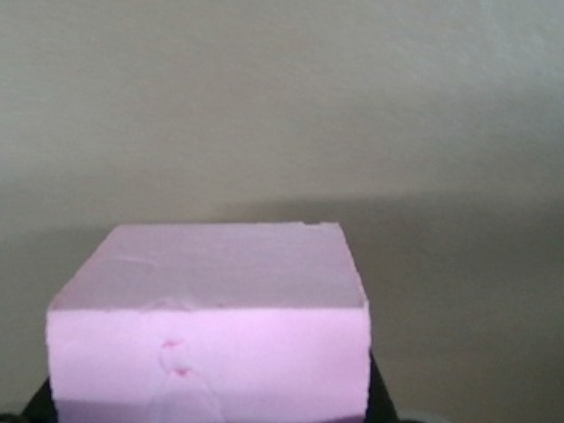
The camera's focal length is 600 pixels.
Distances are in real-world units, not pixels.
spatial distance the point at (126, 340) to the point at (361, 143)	0.144 m
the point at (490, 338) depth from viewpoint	0.254 m
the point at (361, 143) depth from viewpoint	0.236 m
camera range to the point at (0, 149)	0.225 m
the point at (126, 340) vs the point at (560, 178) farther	the point at (560, 178)
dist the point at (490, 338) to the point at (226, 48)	0.159 m
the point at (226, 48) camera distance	0.225 m
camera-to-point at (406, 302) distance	0.248 m
